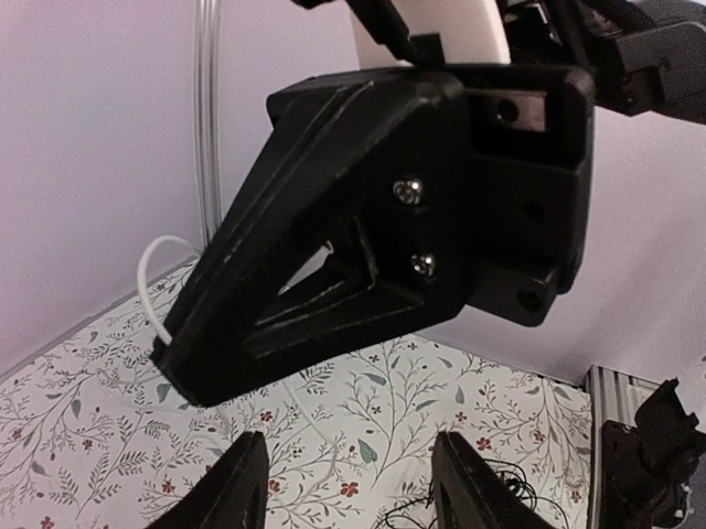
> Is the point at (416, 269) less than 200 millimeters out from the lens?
yes
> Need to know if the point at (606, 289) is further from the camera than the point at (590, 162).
yes
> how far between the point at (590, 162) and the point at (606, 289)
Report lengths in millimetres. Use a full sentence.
Between the point at (590, 162) and the point at (606, 289), the distance is 483 millimeters.
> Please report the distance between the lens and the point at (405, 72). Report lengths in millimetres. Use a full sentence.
The distance from the camera to the point at (405, 72) is 87 millimeters.
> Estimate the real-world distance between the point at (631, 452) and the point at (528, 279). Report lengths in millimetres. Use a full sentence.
The segment joining the point at (631, 452) and the point at (528, 279) has a length of 418 millimeters.
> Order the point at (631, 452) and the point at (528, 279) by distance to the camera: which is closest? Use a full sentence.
Of the point at (631, 452) and the point at (528, 279), nearest the camera position is the point at (528, 279).
